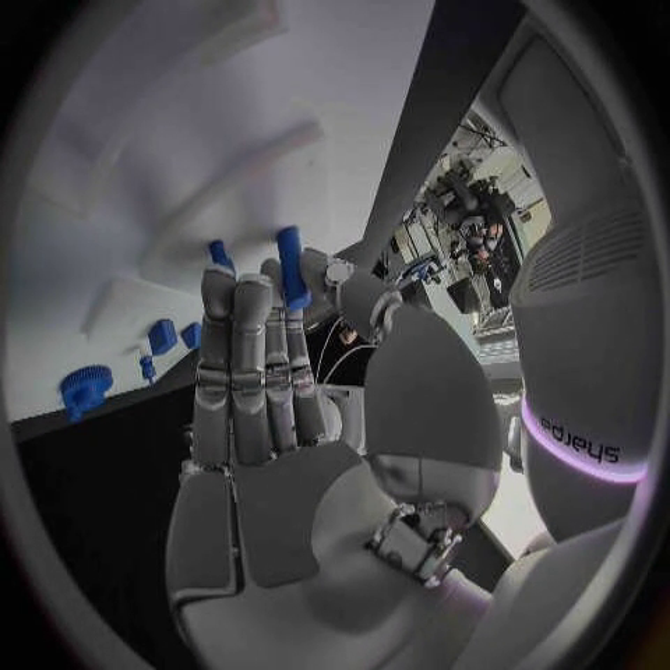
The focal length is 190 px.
The spot at pixel (205,205) appears at a camera distance of 0.068 m.
In camera coordinates, the spot at pixel (458,293) has a depth of 2.739 m.
The distance from the camera to the spot at pixel (270,224) comes out to 0.109 m.
Depth comparison of the spot at pixel (296,292) and the spot at pixel (465,295): the farther is the spot at pixel (465,295).
